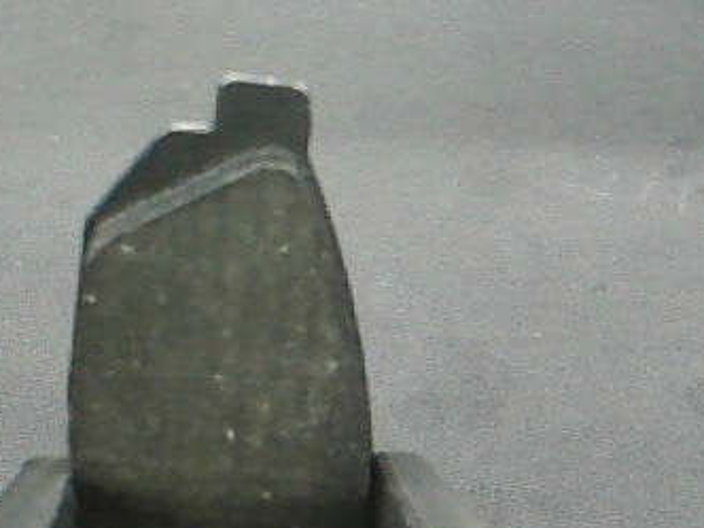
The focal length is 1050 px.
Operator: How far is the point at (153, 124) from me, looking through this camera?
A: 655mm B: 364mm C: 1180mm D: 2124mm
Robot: A
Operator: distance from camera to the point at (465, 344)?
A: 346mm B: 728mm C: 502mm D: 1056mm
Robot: C
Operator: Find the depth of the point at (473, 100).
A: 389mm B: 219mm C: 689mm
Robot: C
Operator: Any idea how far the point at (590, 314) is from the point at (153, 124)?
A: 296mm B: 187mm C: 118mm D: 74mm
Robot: A
